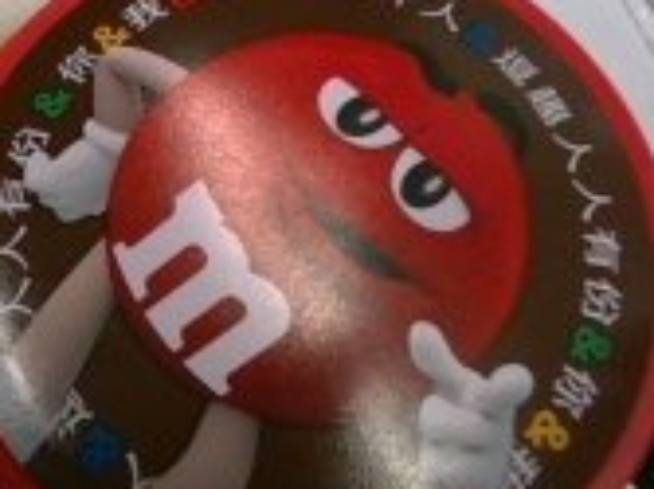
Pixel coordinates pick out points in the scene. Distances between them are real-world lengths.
Straight-line distance, point <68, 275> to point <280, 95>? Reply in plain English.
Close to 1.0 inches.
I'd like to know the distance between point <467, 283> and point <538, 193>. Reply in plain English.
Somewhere around 0.4 inches.
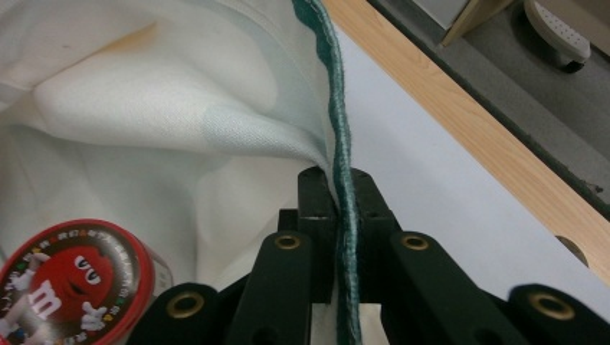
Straight-line distance, point <574, 109> to point <120, 318>? Reply in plain English.
Close to 65.2 inches.
I'd like to know the distance between point <366, 265> and point <494, 151>. Reply in plain English.
Somewhere around 13.3 inches.
